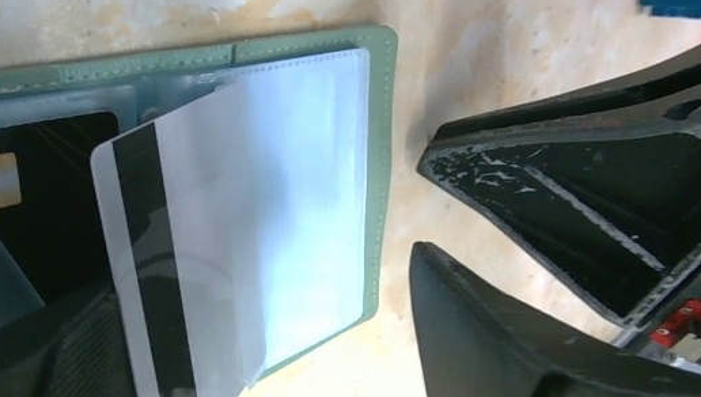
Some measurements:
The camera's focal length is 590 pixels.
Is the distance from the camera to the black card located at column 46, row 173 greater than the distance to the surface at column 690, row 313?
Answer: No.
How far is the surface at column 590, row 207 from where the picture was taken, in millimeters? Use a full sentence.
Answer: Along the camera's viewing axis, the surface at column 590, row 207 is 180 millimeters out.
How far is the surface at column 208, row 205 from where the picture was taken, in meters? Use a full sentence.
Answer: From the lens, the surface at column 208, row 205 is about 0.138 meters away.
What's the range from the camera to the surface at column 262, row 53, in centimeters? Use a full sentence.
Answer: The surface at column 262, row 53 appears at a camera distance of 15.7 centimeters.
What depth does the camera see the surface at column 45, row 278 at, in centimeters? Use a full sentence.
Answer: The camera is separated from the surface at column 45, row 278 by 12.7 centimeters.
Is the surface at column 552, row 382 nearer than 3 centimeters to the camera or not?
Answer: No.
